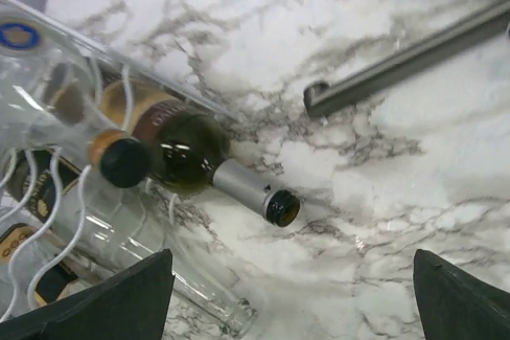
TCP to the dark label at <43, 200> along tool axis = 157 mm
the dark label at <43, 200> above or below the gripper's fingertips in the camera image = above
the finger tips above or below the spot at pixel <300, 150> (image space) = below
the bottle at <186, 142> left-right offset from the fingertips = left 90 mm
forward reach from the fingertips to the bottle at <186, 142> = 171 mm
